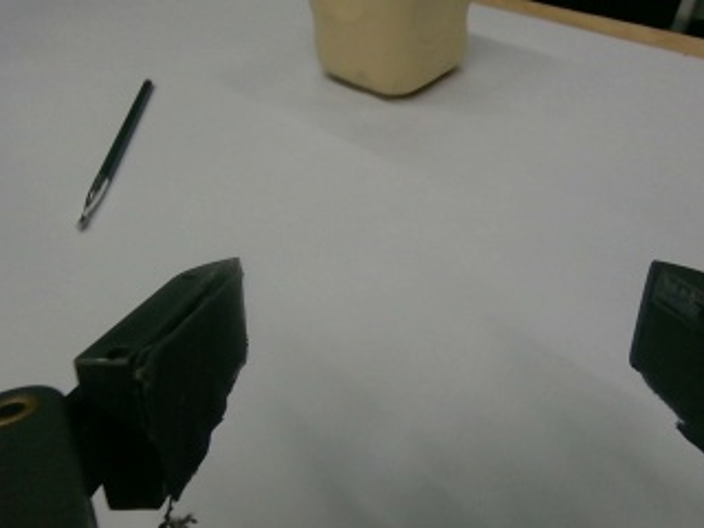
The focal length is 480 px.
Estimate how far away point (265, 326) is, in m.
0.18
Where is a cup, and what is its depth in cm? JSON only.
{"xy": [392, 38], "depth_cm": 27.0}
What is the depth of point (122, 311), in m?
0.19
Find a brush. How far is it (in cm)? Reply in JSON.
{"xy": [117, 150], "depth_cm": 26.7}
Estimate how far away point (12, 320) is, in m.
0.19
